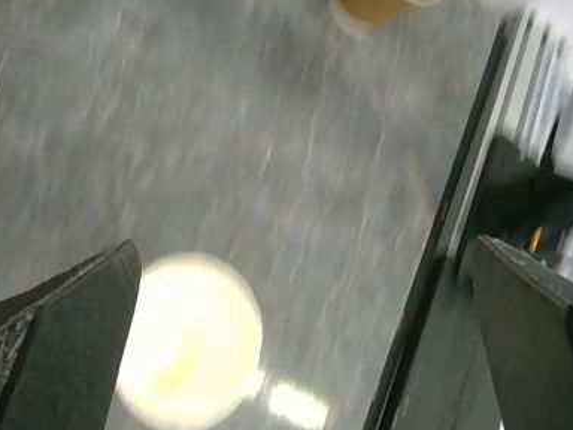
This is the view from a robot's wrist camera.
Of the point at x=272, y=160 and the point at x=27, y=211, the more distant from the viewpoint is the point at x=272, y=160.
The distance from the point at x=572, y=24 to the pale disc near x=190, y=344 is 672 millimeters.
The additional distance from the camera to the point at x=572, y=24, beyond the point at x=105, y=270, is 611 millimeters.
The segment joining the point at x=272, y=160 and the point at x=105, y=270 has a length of 379 millimeters.
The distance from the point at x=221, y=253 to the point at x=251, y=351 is 122 millimeters.
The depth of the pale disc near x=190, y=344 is 337 millimeters.
